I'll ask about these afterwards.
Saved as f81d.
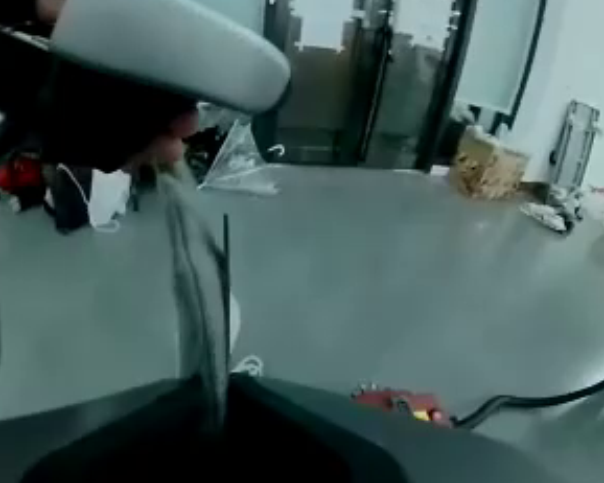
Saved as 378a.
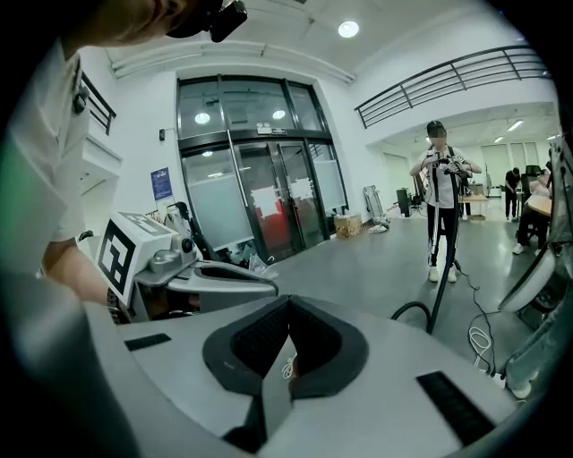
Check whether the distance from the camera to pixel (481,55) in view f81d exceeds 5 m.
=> No.
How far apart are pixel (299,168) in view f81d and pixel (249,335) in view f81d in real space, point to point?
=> 1.76 m.
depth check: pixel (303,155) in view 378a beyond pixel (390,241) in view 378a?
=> Yes.
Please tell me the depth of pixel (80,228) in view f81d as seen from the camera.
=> 1.50 m.
